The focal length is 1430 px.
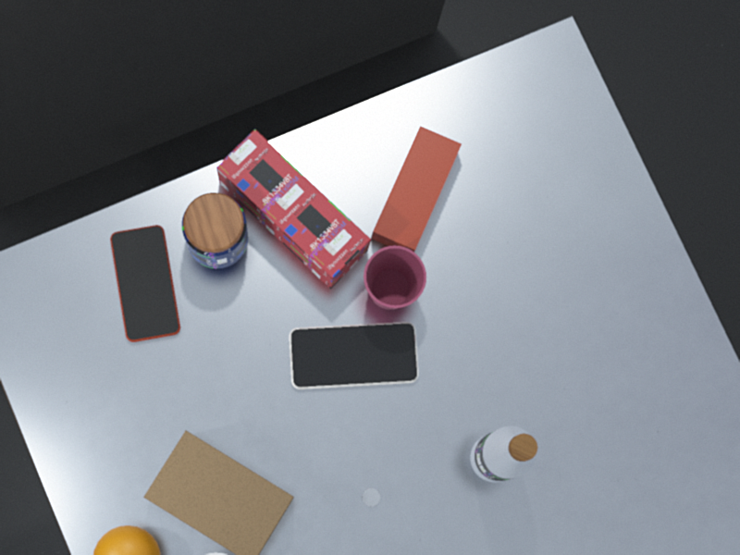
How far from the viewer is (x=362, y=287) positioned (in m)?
1.82

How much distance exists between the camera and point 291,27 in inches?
91.54

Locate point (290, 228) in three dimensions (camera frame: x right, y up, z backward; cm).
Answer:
(-9.7, 6.1, -174.4)

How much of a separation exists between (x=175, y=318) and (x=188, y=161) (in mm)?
880

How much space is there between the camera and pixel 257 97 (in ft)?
8.56

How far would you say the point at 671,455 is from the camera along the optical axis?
5.908 ft

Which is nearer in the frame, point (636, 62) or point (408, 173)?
point (408, 173)

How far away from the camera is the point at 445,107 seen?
6.117 feet

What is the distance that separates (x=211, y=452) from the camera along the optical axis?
1.69 metres

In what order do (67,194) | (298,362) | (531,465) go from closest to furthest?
1. (531,465)
2. (298,362)
3. (67,194)

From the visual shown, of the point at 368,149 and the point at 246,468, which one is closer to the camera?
the point at 246,468

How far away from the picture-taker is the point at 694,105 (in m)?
2.70

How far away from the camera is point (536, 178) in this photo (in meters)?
1.85

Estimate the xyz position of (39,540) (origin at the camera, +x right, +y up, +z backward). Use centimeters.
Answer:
(-57.7, -45.9, -248.6)

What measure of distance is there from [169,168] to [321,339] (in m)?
0.92

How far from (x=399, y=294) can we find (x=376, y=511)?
0.27 metres

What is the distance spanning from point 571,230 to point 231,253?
44.3 cm

